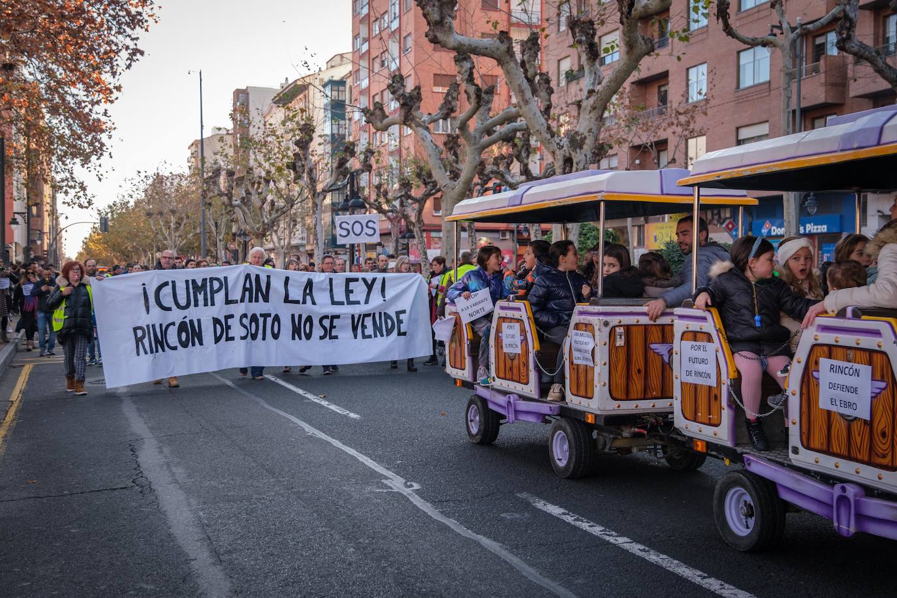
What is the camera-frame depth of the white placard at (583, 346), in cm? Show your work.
Edges: (581, 330), (581, 365)
True span across the view ≈ 26.8 cm
Apparent span = 365 - 330 = 35 px
Focal length ≈ 930 px
Depth = focal length * true span / apparent span = 930 * 26.8 / 35 = 712.1 cm
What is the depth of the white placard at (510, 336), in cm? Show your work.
Edges: (510, 322), (510, 354)
True span across the view ≈ 29.4 cm
Apparent span = 354 - 322 = 32 px
Depth = focal length * true span / apparent span = 930 * 29.4 / 32 = 854.4 cm
